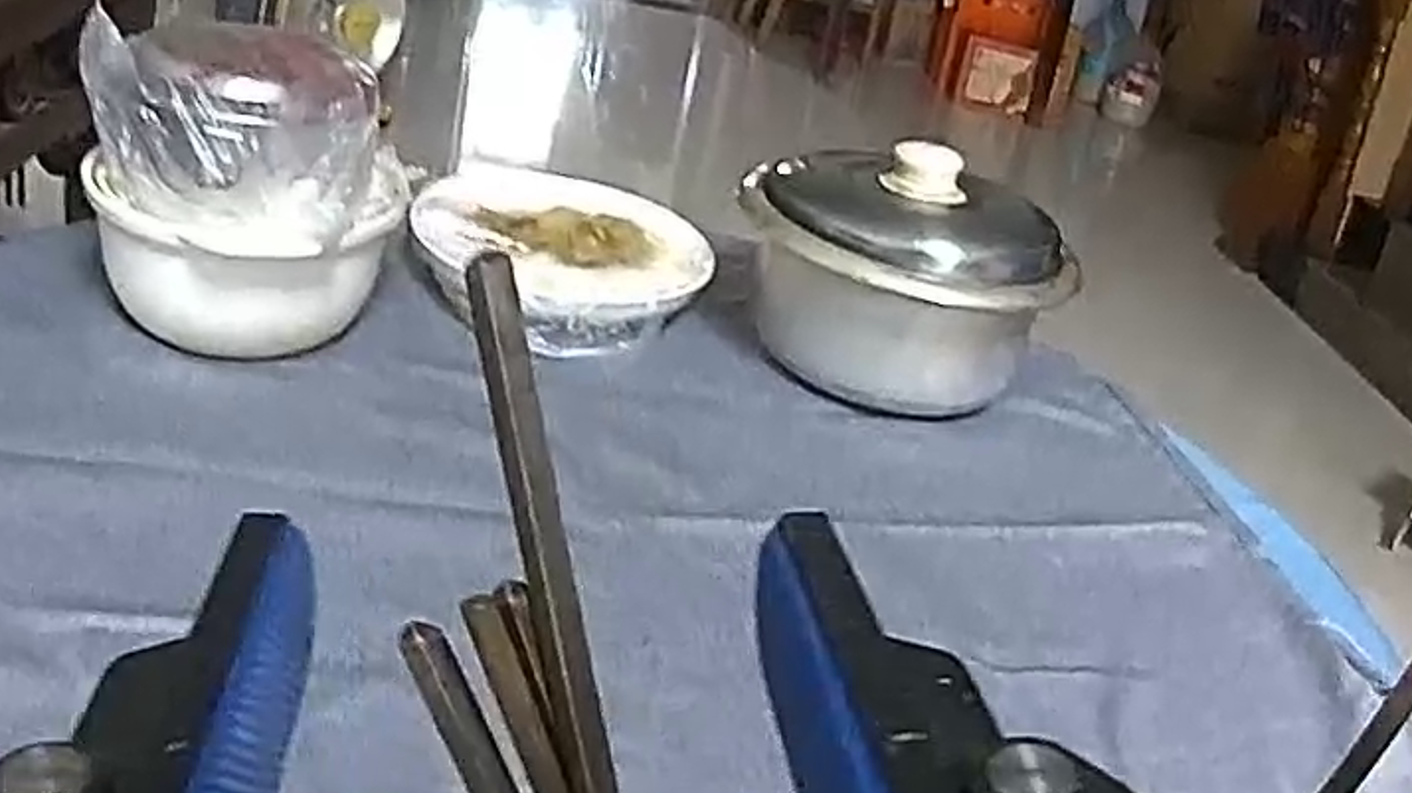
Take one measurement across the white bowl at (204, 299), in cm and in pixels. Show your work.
Actual size ≈ 15.4 cm
Edge pixels: (102, 254), (383, 258)
Size in the image = sqrt((383 - 102)^2 + (258 - 254)^2) = 281 px
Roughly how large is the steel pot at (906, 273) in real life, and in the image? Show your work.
Actual size ≈ 16.7 cm
Edge pixels: (898, 145), (932, 416)
Size in the image = sqrt((932 - 898)^2 + (416 - 145)^2) = 273 px
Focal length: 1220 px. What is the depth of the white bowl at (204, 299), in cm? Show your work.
Depth = focal length * actual size / size in the image = 1220 * 15.4 / 281 = 66.9 cm
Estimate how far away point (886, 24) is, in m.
4.580
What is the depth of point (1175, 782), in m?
0.426
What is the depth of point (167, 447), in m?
0.556
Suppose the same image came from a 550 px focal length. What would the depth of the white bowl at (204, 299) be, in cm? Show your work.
Depth = focal length * actual size / size in the image = 550 * 15.4 / 281 = 30.1 cm
